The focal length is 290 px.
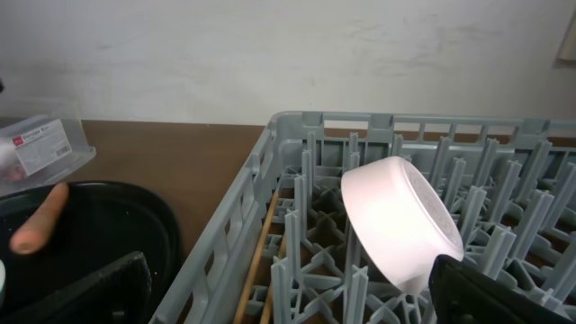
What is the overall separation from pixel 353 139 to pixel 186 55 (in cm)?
41.4

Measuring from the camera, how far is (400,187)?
220mm

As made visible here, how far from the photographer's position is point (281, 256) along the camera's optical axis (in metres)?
0.298

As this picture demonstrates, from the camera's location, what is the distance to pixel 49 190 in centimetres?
42.0

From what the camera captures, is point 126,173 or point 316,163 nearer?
point 316,163

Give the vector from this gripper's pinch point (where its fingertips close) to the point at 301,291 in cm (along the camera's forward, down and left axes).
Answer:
(16.8, 8.2, -1.5)

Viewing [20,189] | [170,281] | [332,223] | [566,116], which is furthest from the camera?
[566,116]

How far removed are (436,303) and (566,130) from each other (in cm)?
42.9

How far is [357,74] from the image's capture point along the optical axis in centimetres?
56.4

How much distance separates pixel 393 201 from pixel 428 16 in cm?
42.9

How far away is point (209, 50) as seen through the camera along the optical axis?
0.594 metres

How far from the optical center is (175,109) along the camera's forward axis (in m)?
0.671

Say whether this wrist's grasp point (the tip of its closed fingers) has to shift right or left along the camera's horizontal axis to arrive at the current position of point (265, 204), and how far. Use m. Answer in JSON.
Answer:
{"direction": "left", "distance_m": 0.024}

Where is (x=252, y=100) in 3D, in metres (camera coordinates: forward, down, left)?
(0.628, -0.130, 0.071)

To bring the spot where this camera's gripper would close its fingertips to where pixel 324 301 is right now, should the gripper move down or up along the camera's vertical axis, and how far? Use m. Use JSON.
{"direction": "down", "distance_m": 0.086}

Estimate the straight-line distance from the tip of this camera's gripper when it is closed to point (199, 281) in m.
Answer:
0.122

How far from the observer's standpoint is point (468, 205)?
275 mm

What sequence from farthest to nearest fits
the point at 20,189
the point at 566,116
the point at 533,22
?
1. the point at 566,116
2. the point at 533,22
3. the point at 20,189

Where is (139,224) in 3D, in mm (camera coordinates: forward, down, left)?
(371, 81, 186)

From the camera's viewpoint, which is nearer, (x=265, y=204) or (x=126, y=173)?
(x=265, y=204)

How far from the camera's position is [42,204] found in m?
0.380

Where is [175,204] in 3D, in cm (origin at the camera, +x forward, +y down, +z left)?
(41.4, 6.2, 15.7)

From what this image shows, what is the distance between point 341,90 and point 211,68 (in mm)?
272

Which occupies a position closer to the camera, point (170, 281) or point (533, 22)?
point (170, 281)

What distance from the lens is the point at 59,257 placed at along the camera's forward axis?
1.084 ft

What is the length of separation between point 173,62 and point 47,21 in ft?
0.951

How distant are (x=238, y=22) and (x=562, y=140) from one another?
2.117 ft
